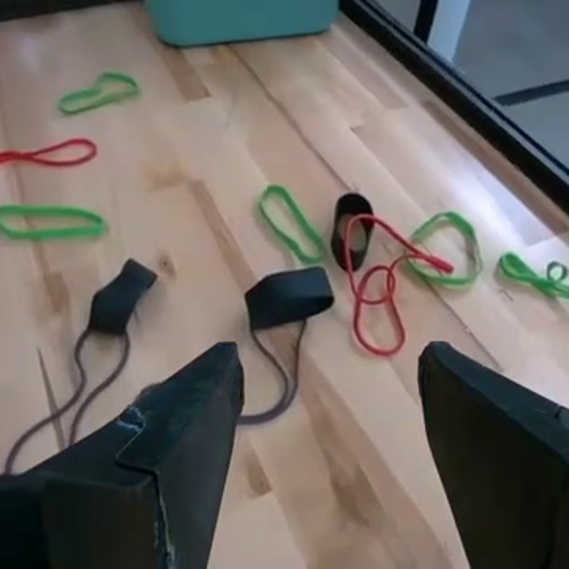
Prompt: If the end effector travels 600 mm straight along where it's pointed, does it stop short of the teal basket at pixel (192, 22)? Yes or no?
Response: No.

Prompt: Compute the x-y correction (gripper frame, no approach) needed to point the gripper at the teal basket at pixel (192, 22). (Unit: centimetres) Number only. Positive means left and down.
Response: 9.9, -11.3

